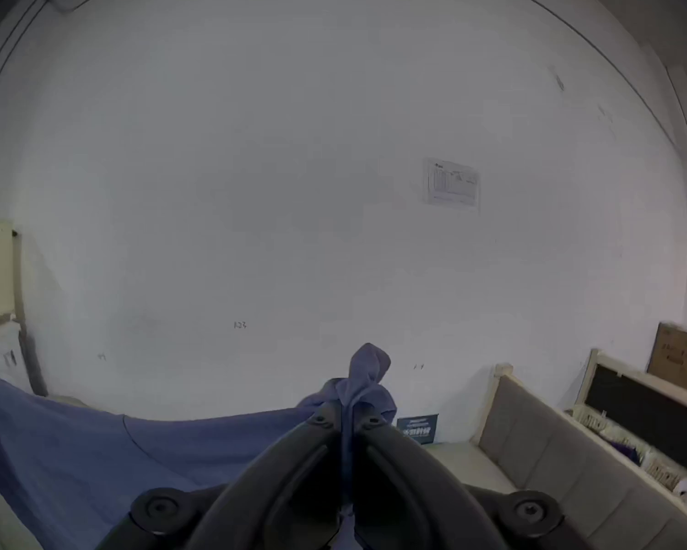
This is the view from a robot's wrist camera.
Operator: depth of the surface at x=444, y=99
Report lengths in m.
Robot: 0.774 m
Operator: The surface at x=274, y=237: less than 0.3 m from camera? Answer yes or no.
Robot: No
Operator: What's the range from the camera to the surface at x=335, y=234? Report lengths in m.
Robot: 0.782 m
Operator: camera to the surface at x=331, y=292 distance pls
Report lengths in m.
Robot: 0.798 m
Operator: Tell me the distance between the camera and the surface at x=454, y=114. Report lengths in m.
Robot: 0.784 m
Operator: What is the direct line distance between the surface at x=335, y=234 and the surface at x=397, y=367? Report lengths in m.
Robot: 0.493 m
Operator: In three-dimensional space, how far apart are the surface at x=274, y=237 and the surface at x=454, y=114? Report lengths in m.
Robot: 0.771 m
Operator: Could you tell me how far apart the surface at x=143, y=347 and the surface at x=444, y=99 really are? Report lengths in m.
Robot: 1.411 m
